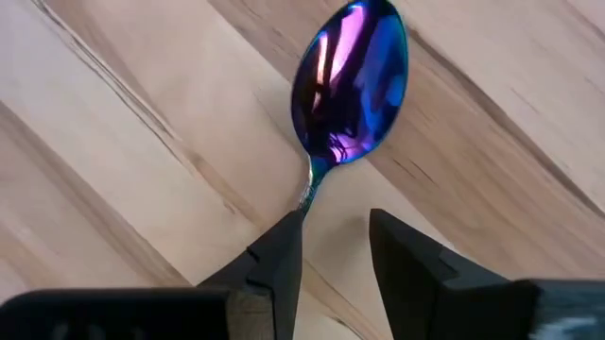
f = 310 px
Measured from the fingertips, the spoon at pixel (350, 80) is 4.9 cm away.
